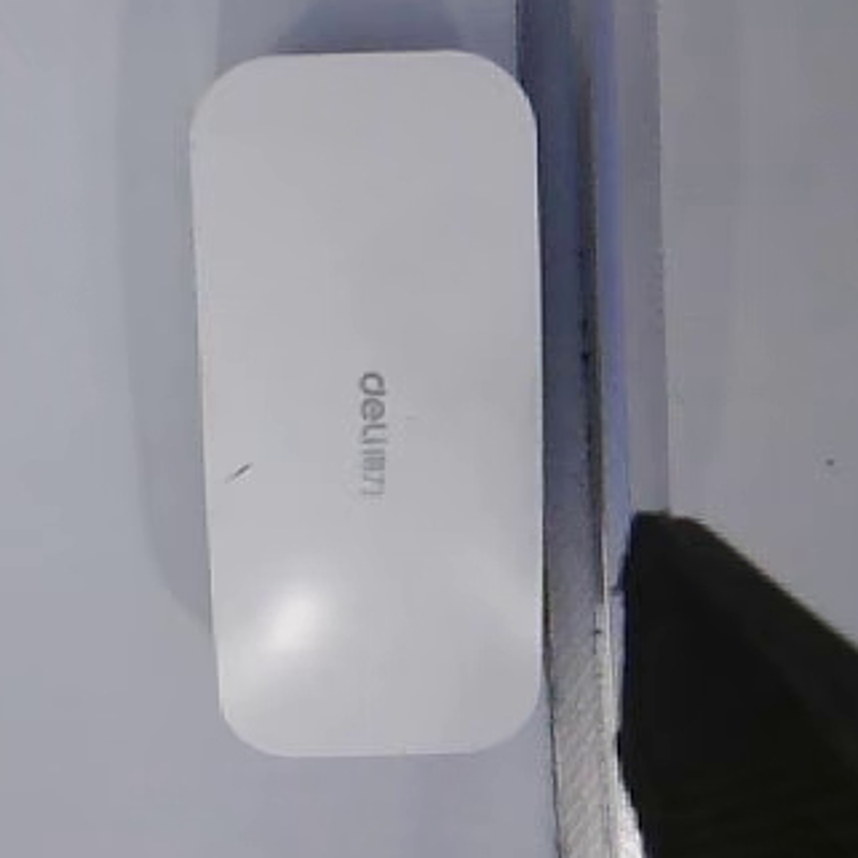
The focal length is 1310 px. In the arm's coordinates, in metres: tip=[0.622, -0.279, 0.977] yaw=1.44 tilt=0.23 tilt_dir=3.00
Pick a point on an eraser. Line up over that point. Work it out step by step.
Eraser: pixel (367, 407)
Spot straight below the gripper: (279, 342)
Gap right in the image ≈ 0.016 m
Gap up in the image ≈ -0.012 m
Image right, in the arm's axes = (cos(yaw), sin(yaw)) = (cos(1.44), sin(1.44)) = (0.130, 0.991)
Image up, in the arm's axes = (-sin(yaw), cos(yaw)) = (-0.991, 0.130)
Move = gap right × image right + gap up × image up = 0.016 × (0.130, 0.991) + (-0.012) × (-0.991, 0.130) = (0.014, 0.014) m
Target = tip + move = (0.622, -0.279) + (0.014, 0.014) = (0.636, -0.265) m
Length of the move = √(0.014² + 0.014²) = 0.01980 m
Lined up already (within 0.02 m)? 0.01980 < 0.02, so yes
